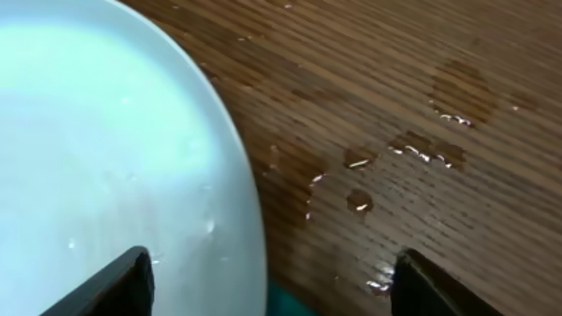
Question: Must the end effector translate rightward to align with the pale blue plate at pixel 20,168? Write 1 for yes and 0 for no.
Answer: 0

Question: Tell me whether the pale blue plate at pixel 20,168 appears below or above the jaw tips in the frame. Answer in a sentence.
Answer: In the frame, the pale blue plate at pixel 20,168 is above the jaw tips.

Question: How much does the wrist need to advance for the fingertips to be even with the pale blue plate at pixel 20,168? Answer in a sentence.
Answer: Measured along the approach axis, the fingertips are short of the pale blue plate at pixel 20,168 by 5.9 centimetres.

